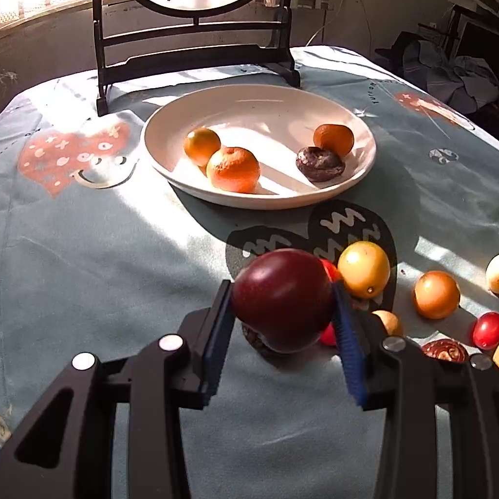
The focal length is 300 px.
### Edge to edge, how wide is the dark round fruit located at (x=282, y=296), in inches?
1.4

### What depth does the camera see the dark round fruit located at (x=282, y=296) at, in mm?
97

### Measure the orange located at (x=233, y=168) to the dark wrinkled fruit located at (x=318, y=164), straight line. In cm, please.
8.3

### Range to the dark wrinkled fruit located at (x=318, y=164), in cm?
27.7

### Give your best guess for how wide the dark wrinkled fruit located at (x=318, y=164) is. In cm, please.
4.7

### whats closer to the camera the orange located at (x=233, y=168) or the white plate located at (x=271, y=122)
orange

